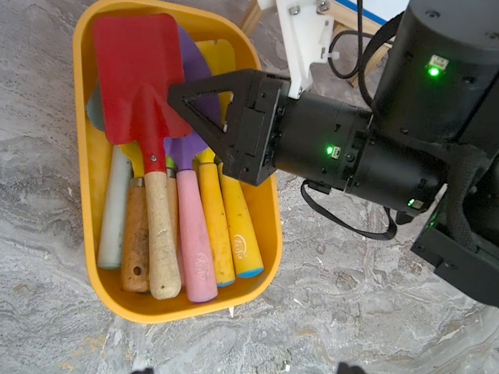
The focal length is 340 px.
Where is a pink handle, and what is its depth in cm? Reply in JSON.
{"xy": [195, 242], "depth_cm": 27.3}
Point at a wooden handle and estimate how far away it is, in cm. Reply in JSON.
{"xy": [165, 277], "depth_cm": 26.3}
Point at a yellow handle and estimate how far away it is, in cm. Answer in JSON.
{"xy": [212, 202], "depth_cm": 29.6}
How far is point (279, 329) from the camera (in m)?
0.365
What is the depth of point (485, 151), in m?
0.167
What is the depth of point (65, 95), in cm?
30.0
